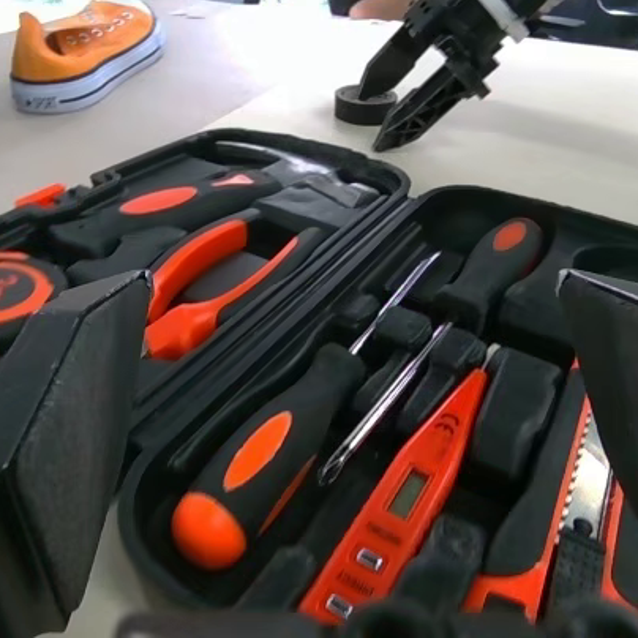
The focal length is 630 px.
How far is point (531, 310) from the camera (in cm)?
24.5
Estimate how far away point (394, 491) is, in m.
0.169
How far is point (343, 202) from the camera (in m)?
0.308
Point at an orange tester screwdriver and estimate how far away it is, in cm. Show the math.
Pixel: (395, 518)
Opposite edges: (387, 471), (441, 507)
Apparent span = sqrt((441 - 387)^2 + (507 - 471)^2) = 65 px
Real span: about 1.7 cm
Depth = focal length * real span / apparent span = 630 * 1.7 / 65 = 16.5 cm
